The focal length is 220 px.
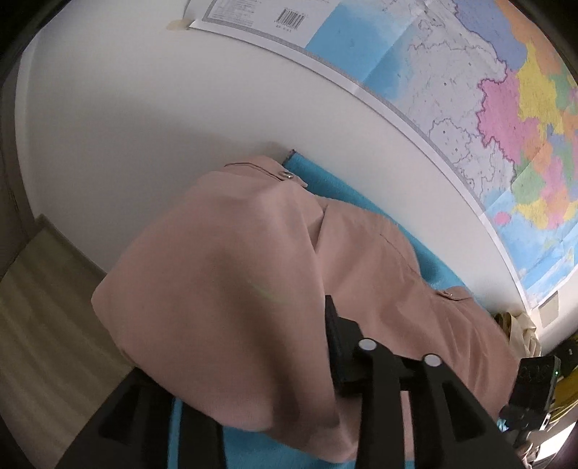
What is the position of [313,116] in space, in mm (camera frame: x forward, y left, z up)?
(194, -26, 131)

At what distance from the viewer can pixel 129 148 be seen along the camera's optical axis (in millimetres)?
253

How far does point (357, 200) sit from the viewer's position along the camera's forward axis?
0.823 ft

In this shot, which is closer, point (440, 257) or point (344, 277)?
point (344, 277)

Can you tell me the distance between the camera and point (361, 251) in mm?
164

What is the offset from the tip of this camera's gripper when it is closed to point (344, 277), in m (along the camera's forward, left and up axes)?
(0.012, -0.038, 0.015)

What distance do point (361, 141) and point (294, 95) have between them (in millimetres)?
84

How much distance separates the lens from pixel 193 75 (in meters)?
0.17

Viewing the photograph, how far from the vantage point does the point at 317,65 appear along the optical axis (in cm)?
15.8

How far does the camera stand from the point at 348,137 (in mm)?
203

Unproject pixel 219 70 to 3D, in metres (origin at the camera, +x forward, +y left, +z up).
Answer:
(0.169, 0.071, 0.184)

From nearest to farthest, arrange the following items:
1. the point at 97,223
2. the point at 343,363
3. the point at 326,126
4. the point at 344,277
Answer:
the point at 343,363 → the point at 344,277 → the point at 326,126 → the point at 97,223

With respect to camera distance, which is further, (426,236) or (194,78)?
(426,236)

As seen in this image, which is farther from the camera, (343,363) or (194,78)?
(194,78)

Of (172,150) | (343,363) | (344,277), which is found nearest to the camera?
(343,363)

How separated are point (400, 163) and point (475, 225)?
0.16m

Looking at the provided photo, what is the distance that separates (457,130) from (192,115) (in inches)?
11.95

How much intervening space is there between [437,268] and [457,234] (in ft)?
0.21

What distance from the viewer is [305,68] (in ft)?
0.53

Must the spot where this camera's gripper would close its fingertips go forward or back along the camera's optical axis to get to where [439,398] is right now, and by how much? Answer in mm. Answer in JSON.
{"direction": "back", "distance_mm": 87}

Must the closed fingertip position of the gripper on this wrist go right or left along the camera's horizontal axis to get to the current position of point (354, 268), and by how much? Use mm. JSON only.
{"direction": "right", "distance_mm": 47}

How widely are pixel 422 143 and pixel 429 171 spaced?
0.04m

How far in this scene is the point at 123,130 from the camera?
23.0 cm

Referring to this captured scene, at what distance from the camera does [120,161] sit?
10.69 inches

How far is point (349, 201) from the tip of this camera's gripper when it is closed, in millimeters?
166

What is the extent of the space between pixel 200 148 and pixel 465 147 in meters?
0.32

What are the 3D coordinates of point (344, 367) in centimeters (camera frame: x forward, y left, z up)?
(6.4, -1.9, -4.0)
